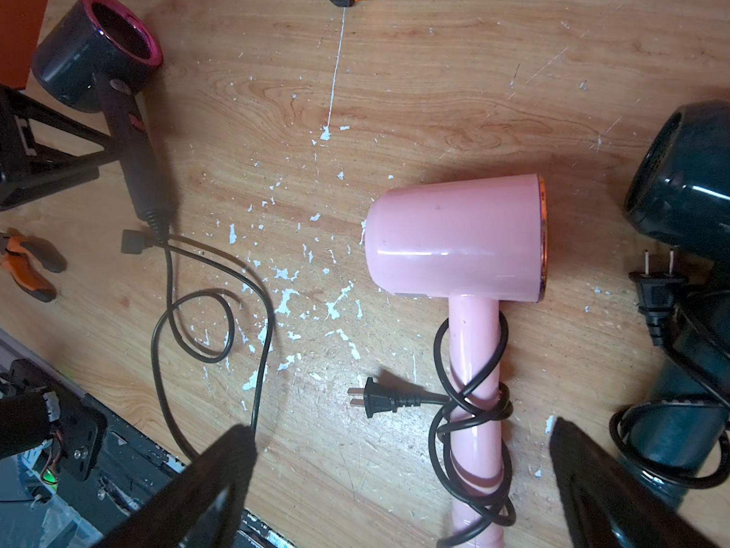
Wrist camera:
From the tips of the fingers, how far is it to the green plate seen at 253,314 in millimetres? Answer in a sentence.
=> I can't find the green plate in this picture.
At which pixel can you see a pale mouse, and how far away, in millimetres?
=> I can't see the pale mouse here.
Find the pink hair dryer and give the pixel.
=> 459,242
